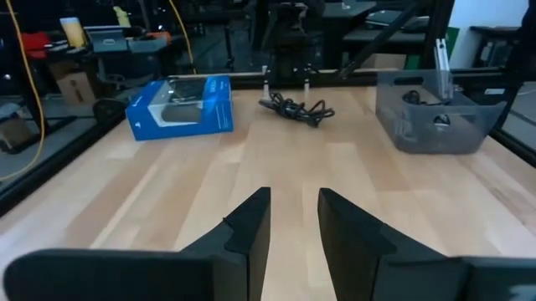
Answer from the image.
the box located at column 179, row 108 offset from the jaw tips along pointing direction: 39.6 centimetres
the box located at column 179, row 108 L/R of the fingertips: Left
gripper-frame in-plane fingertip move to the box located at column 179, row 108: 17.8 centimetres to the left / 3.6 centimetres down
